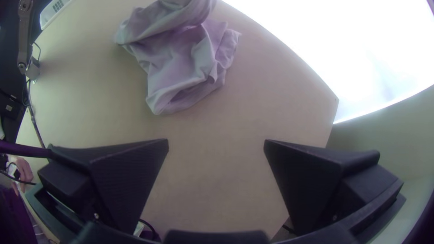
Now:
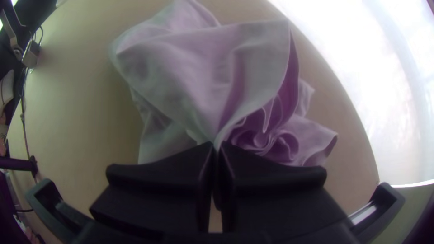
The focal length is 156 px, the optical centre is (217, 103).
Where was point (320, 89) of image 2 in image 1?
[253, 38]
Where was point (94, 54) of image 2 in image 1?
[100, 48]
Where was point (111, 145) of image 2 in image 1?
[126, 95]
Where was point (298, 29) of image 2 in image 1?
[233, 7]
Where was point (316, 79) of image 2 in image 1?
[249, 33]
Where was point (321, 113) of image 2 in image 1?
[257, 51]
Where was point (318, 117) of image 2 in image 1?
[255, 53]
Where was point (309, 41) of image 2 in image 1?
[242, 12]
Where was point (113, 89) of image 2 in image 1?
[121, 63]
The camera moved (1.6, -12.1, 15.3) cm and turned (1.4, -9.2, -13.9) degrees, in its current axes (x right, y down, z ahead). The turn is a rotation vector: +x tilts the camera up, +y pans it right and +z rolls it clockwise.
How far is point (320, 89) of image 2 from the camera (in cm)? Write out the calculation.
In image 1: (253, 38)
Lens distortion: too large to triangulate
Depth by eye: about 25.9 cm
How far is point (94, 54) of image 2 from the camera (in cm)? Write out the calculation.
In image 1: (100, 48)
Lens distortion: too large to triangulate
Depth by eye: about 23.2 cm
